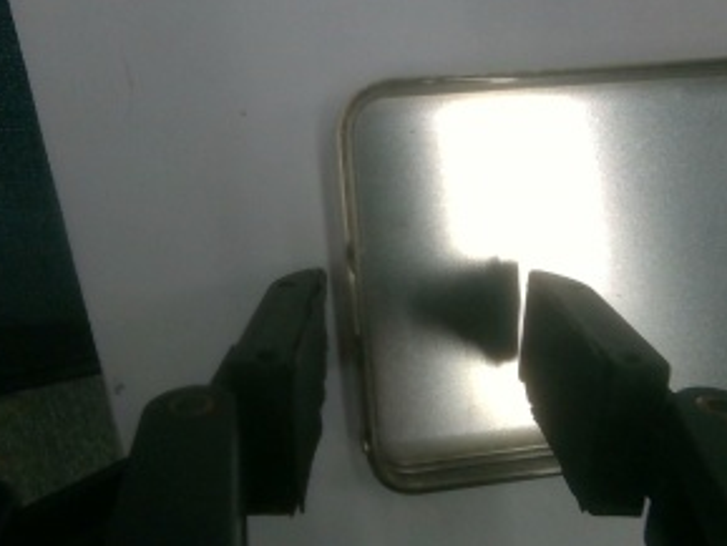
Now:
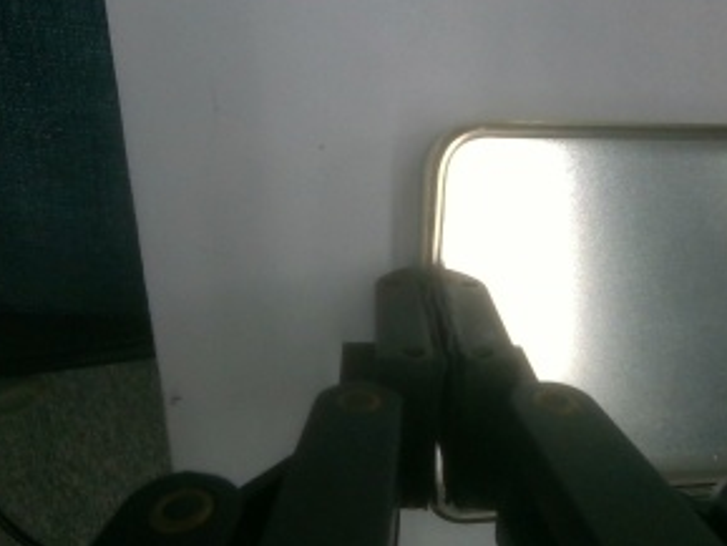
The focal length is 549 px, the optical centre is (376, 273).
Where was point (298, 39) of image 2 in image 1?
[204, 7]
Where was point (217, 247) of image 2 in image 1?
[144, 229]
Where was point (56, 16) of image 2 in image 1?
out of view
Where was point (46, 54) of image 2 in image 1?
out of view
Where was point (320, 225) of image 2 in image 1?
[247, 198]
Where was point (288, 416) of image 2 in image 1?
hidden
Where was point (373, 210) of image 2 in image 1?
[300, 178]
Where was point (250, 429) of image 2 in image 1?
hidden
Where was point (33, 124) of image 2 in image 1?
out of view
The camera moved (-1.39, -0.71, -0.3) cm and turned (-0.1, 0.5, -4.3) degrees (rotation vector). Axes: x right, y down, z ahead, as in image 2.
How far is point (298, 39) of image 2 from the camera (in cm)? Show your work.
Match in image 1: (204, 7)
Lens distortion: small
With the camera's turn undone = (204, 7) rotated by (0.1, -0.5, 4.3) degrees = (219, -7)
Disparity in x = 219 - 298 = -79 px
Pixels from centre = 219 - 376 = -157 px
Depth = (focal length × move right - pixels from centre × move ahead) / disparity = (549 × (-1.39) - (-157) × (-0.3)) / (-79) = (-763.11 - 47.1) / (-79) = -810.21 / (-79) = 10.3 cm
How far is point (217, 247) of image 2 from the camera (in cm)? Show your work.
Match in image 1: (144, 229)
Lens distortion: small
With the camera's turn undone = (144, 229) rotated by (0.1, -0.5, 4.3) degrees = (142, 210)
Disparity in x = 142 - 217 = -75 px
Pixels from centre = 142 - 376 = -234 px
Depth = (focal length × move right - pixels from centre × move ahead) / disparity = (549 × (-1.39) - (-234) × (-0.3)) / (-75) = (-763.11 - 70.2) / (-75) = -833.31 / (-75) = 11.1 cm
